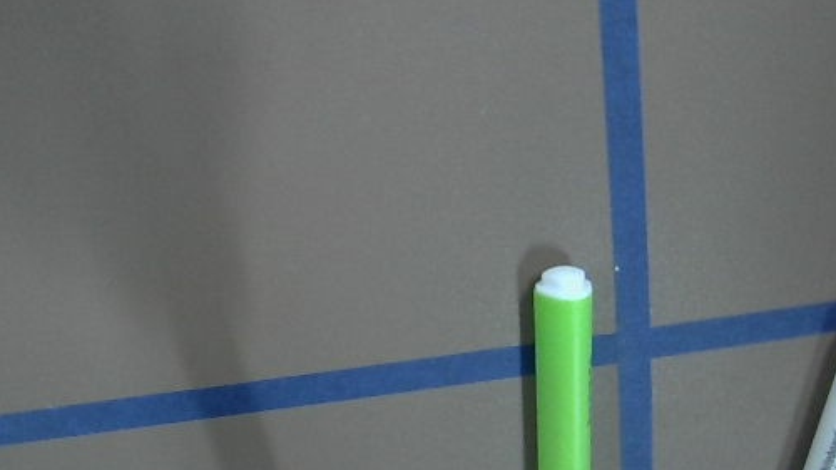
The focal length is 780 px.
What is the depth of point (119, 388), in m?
0.229
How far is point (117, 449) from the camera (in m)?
0.234
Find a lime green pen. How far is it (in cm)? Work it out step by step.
Position in the image: (562, 291)
Endpoints: (537, 444), (588, 443)
Span in pixels = √((588 − 537)² + (444 − 443)²) = 51 px
Real span ≈ 1.5 cm
Distance = focal length × real span ÷ span in pixels = 780 × 1.5 ÷ 51 = 22.9 cm
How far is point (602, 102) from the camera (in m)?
0.211
